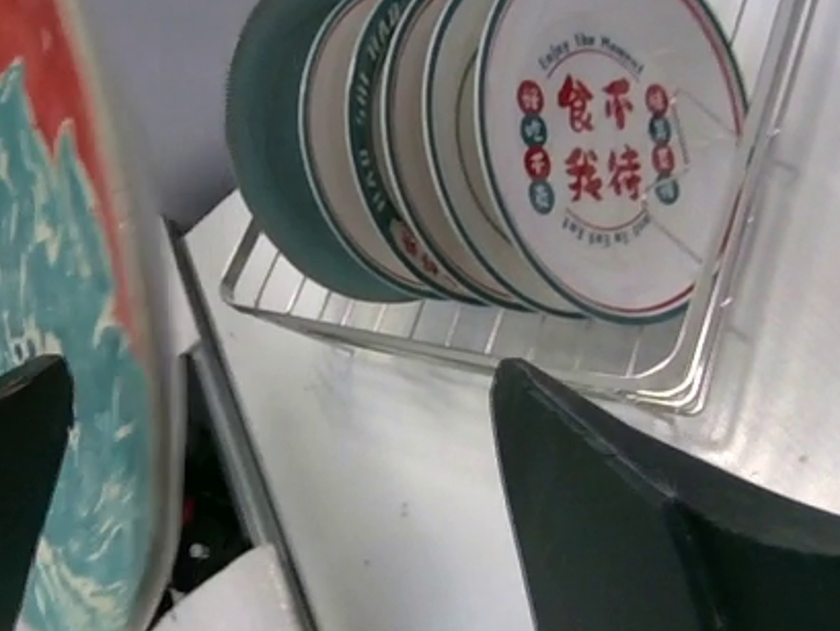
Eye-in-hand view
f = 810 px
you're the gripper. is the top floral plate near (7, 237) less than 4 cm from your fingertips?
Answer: nope
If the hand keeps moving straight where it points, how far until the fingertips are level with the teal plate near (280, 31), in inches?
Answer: 12.7 in
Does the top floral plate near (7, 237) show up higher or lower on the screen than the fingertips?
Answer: higher
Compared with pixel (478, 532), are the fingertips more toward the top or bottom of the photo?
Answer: top
